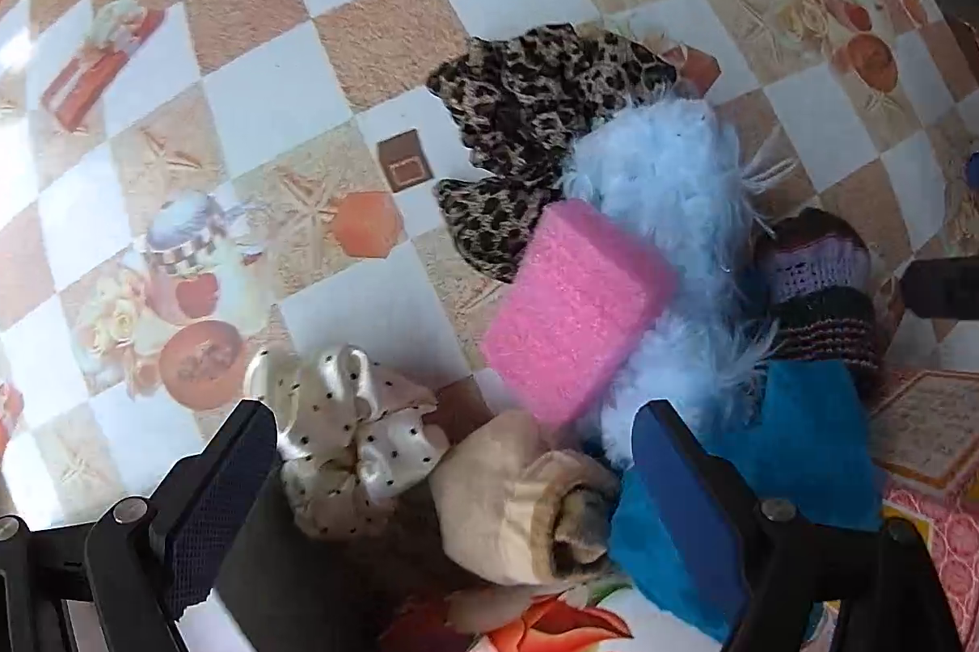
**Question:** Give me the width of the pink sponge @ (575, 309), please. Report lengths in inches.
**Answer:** Around 1.8 inches across.

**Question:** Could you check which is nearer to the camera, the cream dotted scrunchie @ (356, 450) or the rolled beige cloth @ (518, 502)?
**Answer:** The rolled beige cloth is closest.

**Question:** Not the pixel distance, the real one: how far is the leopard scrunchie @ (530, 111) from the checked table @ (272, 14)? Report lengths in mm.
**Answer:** Best guess: 156 millimetres.

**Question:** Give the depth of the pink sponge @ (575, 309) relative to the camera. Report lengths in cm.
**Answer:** 14.9 centimetres, roughly.

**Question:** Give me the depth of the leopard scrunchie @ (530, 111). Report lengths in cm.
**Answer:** 17.2 centimetres.

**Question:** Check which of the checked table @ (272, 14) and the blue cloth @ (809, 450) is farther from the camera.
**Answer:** Probably the checked table.

